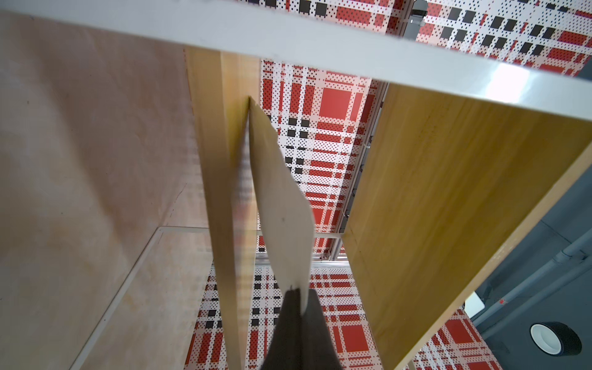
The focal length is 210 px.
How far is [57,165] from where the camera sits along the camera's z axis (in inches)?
6.97

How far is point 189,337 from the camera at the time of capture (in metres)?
0.529

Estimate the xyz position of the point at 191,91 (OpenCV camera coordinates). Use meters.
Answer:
(-0.035, -0.028, 0.069)

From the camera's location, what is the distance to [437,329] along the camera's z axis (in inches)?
7.23

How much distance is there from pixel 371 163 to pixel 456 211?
145 mm

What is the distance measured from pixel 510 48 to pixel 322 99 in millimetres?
433

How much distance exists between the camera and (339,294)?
75.6 centimetres

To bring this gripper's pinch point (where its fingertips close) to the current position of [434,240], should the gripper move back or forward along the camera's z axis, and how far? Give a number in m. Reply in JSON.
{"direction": "forward", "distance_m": 0.086}

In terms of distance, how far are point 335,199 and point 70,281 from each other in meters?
0.602

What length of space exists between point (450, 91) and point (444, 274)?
0.503 feet

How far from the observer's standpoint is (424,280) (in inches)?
7.50

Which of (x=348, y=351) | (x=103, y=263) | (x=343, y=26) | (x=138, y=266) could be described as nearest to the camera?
(x=343, y=26)

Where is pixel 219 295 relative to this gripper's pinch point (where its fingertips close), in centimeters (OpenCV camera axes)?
(-4.8, 1.3, 3.0)

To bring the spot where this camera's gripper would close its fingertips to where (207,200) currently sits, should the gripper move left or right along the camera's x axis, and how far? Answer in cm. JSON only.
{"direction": "left", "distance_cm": 4.0}

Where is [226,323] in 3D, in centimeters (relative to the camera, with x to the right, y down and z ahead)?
(-5.0, 9.1, 14.3)

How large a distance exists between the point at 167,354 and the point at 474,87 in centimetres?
57.0

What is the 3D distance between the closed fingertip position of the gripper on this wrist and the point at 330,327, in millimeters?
696

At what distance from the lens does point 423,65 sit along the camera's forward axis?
0.225 feet

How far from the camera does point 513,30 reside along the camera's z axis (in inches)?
17.74

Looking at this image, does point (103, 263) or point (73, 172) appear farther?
point (103, 263)

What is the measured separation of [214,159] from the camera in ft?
0.267

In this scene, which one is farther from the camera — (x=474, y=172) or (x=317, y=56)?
(x=474, y=172)

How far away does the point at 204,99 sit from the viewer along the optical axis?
0.070 meters

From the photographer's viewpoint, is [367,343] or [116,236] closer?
[116,236]

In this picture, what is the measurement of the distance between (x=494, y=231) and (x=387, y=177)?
13.0cm

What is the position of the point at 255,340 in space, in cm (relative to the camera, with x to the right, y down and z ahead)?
(-12.8, 43.7, 61.3)

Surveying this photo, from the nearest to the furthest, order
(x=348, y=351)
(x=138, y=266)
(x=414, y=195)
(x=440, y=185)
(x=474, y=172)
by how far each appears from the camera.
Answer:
1. (x=474, y=172)
2. (x=440, y=185)
3. (x=414, y=195)
4. (x=138, y=266)
5. (x=348, y=351)
